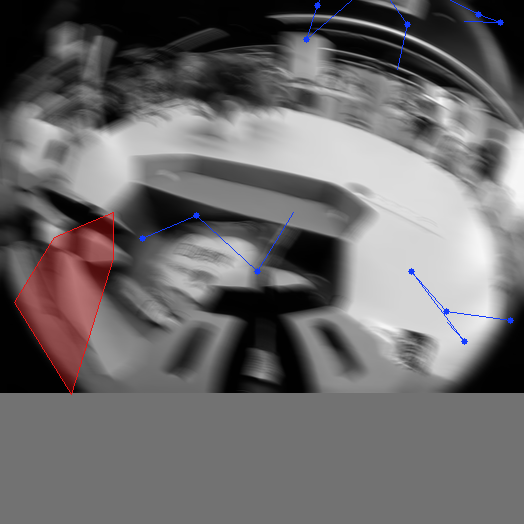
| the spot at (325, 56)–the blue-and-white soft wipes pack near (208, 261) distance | 5513 millimetres. |
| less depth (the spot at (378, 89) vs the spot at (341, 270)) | The spot at (341, 270). |
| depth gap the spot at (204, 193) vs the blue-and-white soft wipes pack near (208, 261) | 86 millimetres. |
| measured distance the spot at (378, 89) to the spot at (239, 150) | 2363 millimetres. |
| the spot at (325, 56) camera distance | 3498 millimetres. |
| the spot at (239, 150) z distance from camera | 485 millimetres. |
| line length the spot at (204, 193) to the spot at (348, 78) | 5301 millimetres. |
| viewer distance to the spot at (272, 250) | 124 millimetres. |
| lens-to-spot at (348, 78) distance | 3608 millimetres. |
